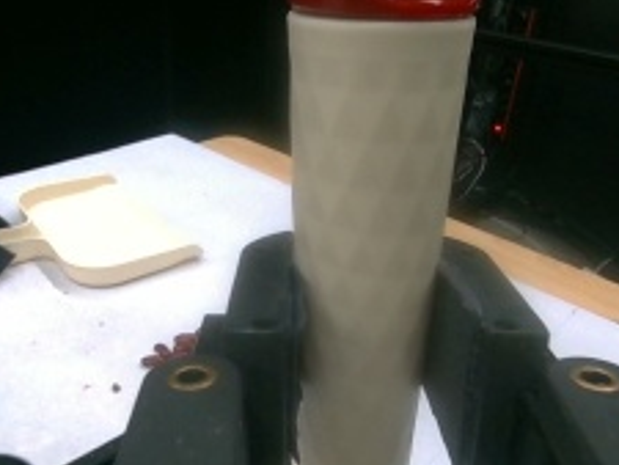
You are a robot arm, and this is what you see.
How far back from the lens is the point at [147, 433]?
6.0 centimeters.
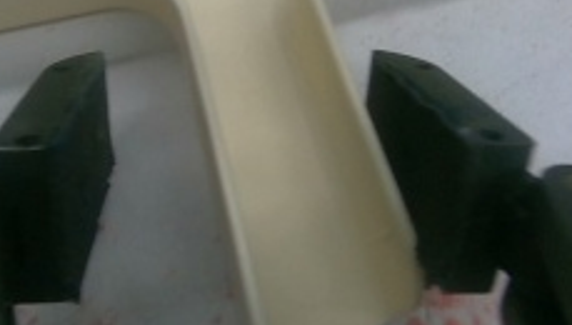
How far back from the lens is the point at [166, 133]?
10.7 centimeters.
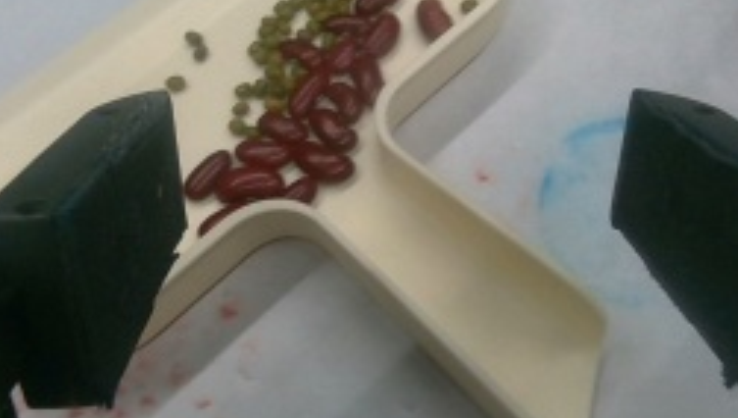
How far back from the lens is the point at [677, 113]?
9.3 centimeters.
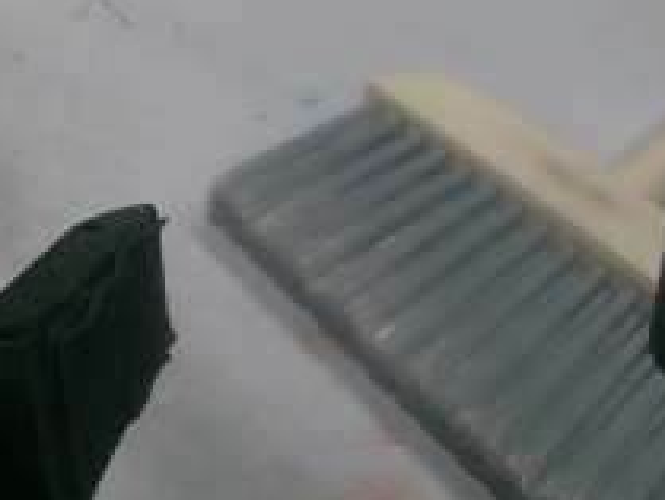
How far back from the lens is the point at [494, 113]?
22.2 centimeters.
